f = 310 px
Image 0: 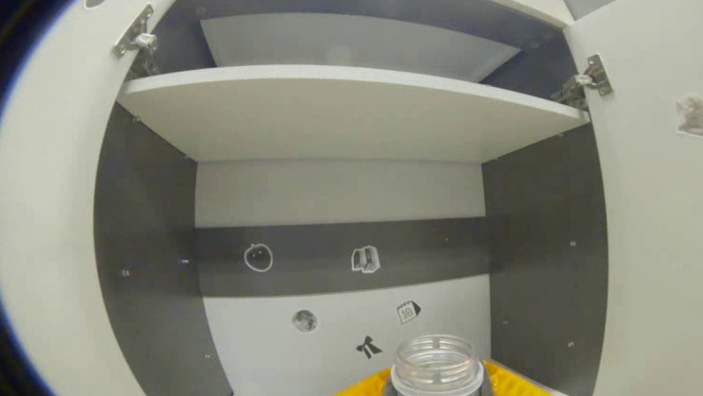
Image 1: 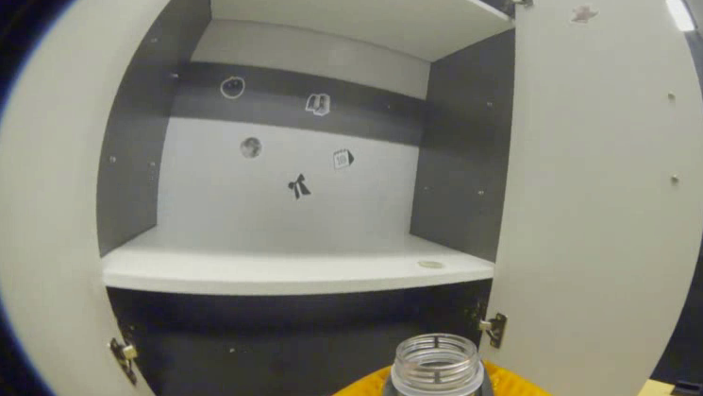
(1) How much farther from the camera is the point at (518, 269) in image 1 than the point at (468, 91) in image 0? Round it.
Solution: 3 inches
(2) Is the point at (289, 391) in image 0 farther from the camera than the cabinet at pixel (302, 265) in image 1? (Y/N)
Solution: Y
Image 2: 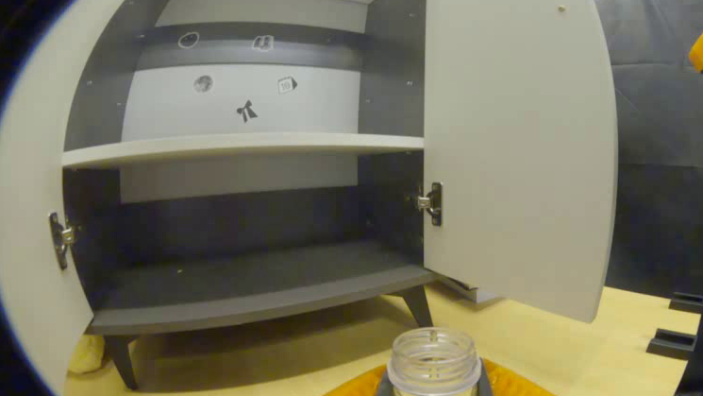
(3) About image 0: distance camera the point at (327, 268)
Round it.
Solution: 19 inches
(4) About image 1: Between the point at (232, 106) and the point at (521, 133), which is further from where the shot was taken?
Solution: the point at (232, 106)
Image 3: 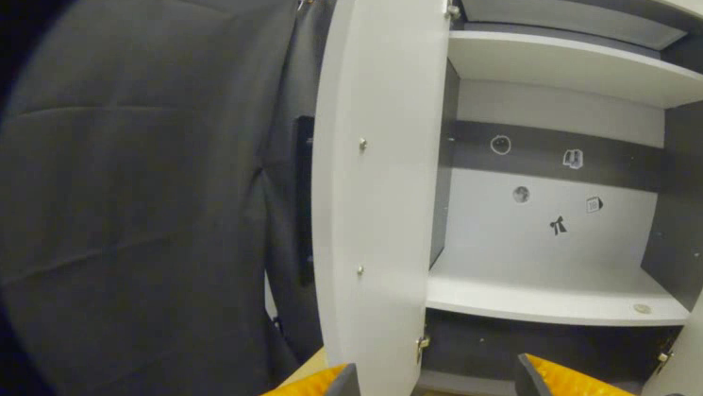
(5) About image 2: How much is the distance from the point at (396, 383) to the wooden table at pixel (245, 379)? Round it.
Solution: 14 inches
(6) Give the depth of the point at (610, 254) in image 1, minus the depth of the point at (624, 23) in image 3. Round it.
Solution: -4 inches
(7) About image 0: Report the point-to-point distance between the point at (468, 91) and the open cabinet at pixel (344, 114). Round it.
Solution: 5 inches
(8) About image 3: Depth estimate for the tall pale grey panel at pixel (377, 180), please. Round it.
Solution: 9 inches
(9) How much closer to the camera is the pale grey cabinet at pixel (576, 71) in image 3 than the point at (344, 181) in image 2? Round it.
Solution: 11 inches
